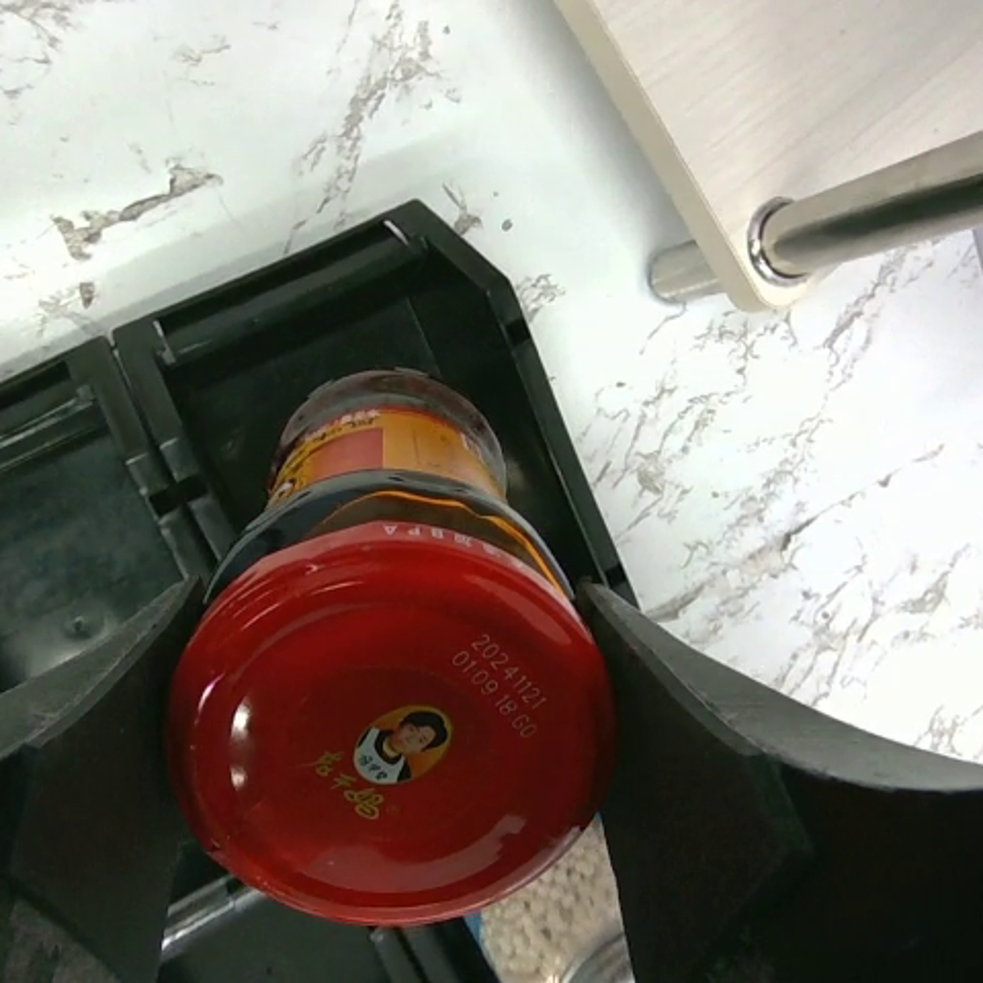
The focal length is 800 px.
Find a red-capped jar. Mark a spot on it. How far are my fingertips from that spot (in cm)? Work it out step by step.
Where the fingertips would meet: at (393, 605), depth ≈ 14.9 cm
Red-capped jar: at (392, 725), depth ≈ 11.2 cm
Forward = object depth - fingertip depth = 11.2 - 14.9 = -3.7 cm
Right of the fingertips ≈ 0.0 cm
Down from the fingertips ≈ 1.2 cm
Distance = sqrt(forward^2 + right^2 + down^2) = sqrt((-3.7)^2 + 0.0^2 + 1.2^2) = 3.9 cm
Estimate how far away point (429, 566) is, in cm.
10.5
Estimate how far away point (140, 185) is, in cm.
29.6
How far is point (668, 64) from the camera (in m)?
0.271
